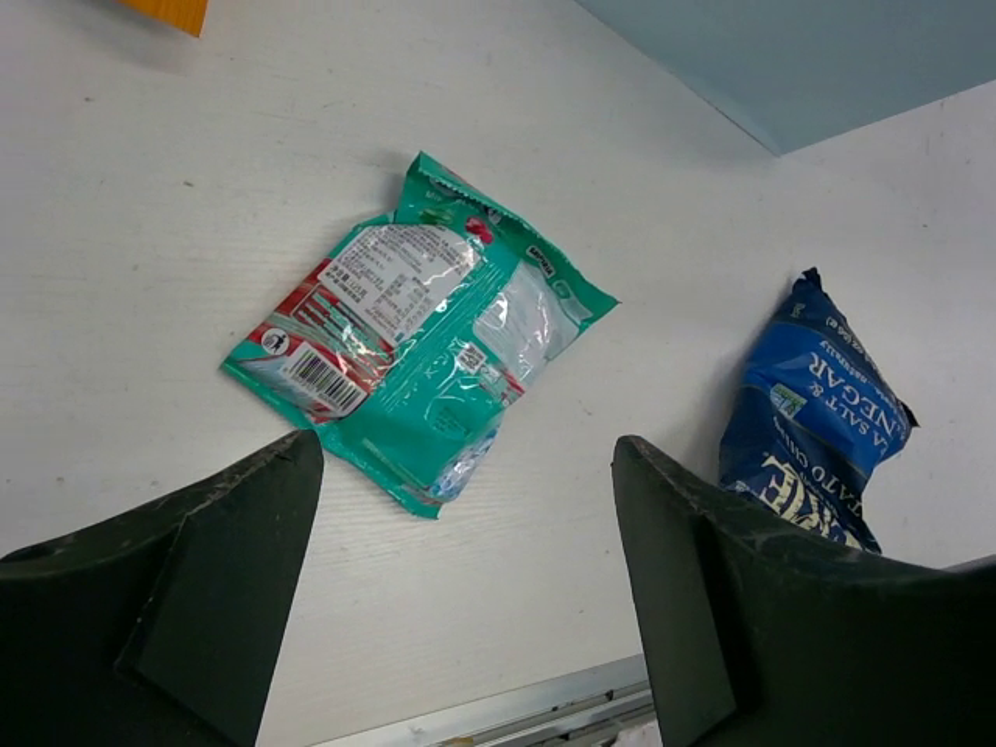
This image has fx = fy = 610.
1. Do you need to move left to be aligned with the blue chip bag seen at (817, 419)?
no
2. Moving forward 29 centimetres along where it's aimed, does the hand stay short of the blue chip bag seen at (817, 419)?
no
